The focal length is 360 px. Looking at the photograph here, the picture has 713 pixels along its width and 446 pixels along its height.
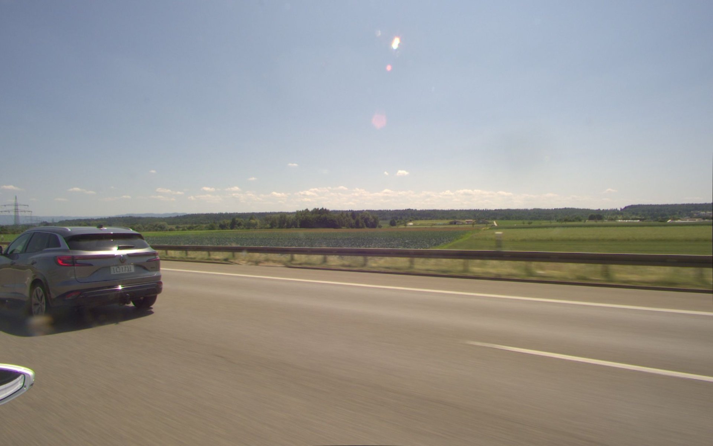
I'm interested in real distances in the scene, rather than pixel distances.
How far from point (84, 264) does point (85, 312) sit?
65 cm

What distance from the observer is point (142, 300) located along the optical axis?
5.32 metres

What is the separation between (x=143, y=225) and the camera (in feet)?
22.7

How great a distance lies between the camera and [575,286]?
32.6 feet

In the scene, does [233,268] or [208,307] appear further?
[233,268]

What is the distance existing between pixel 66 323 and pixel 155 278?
1.63 meters

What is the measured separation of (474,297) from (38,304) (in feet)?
27.4

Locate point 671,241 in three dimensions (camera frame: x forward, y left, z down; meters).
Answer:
(49.25, -42.45, 1.57)

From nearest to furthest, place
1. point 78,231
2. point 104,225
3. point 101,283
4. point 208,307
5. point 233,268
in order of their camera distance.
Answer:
point 101,283 < point 78,231 < point 104,225 < point 208,307 < point 233,268

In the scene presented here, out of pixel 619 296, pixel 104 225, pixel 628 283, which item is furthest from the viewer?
pixel 628 283

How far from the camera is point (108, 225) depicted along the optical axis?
6412 millimetres

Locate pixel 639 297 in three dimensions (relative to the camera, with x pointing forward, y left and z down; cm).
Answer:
(831, -643, 148)

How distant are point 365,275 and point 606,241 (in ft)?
186

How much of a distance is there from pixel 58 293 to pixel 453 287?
8428 mm

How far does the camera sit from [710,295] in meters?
8.55

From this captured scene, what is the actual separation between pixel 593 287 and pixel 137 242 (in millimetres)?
10611

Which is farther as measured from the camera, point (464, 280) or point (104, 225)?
point (464, 280)

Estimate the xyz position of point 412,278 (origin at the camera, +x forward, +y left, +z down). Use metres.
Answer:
(11.93, -1.81, 1.53)

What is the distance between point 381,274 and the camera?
12899 mm

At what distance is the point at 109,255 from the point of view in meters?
5.24

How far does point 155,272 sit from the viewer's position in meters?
5.62

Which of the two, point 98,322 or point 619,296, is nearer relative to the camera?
point 98,322

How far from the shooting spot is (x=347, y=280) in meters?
11.5
